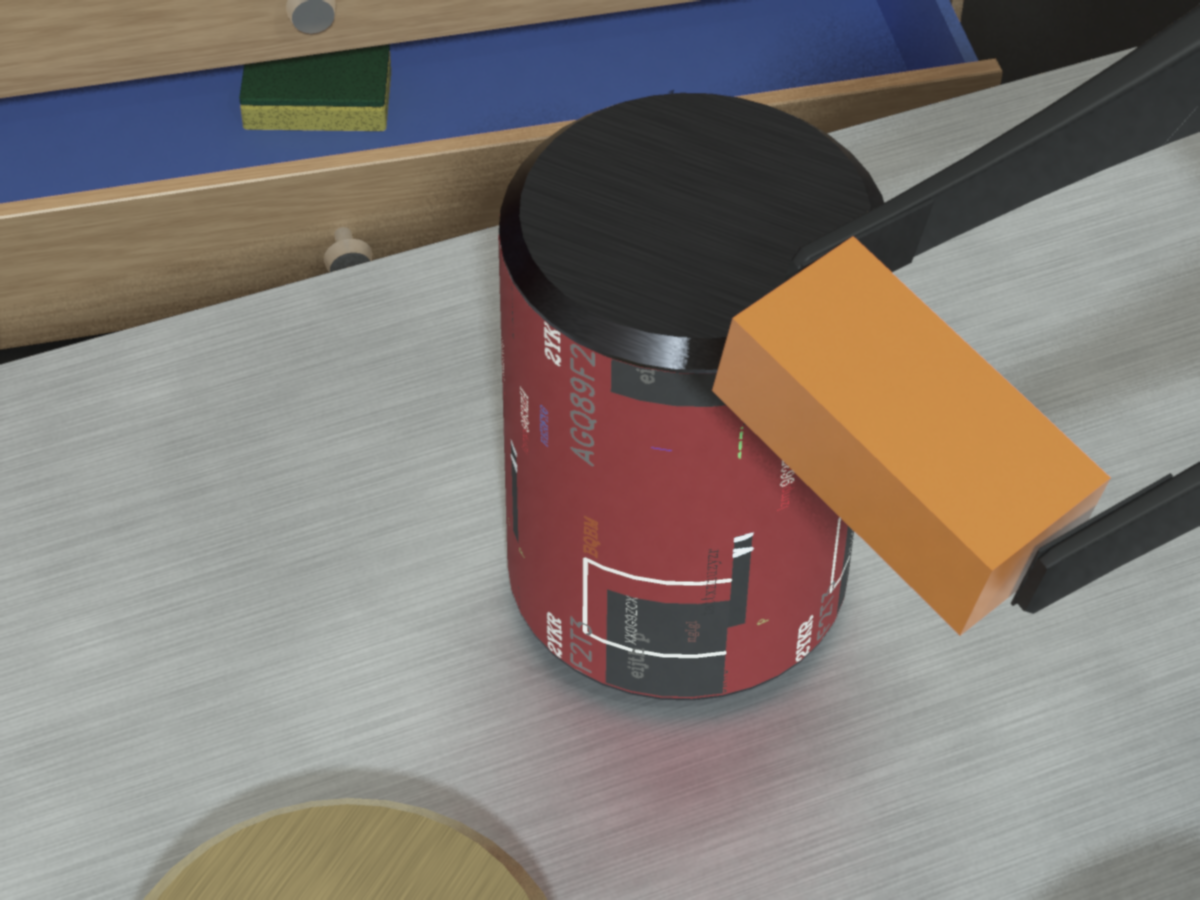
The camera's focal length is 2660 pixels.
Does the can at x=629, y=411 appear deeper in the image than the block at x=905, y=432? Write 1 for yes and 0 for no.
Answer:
1
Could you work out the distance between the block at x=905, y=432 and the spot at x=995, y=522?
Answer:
About 0.7 inches.
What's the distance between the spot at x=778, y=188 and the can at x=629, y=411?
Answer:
About 2.1 inches.
